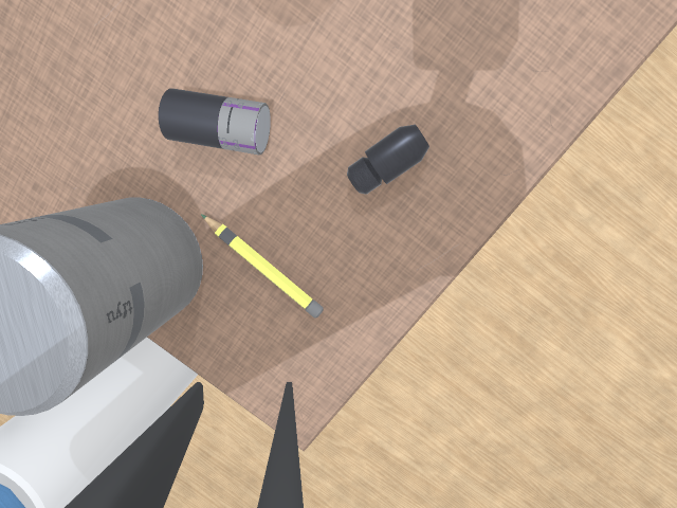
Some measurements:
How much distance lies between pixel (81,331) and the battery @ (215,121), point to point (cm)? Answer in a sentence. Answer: Taking depth into account, pixel (81,331) and the battery @ (215,121) are 11.3cm apart.
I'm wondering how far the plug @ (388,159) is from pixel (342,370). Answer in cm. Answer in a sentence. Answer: Taking depth into account, pixel (342,370) and the plug @ (388,159) are 12.9cm apart.
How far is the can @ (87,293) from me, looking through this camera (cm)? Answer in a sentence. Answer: The depth of the can @ (87,293) is 17.2cm.
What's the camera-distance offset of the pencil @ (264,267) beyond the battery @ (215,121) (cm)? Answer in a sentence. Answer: Along the optical axis, the pencil @ (264,267) is offset behind the battery @ (215,121) by 3.5cm.
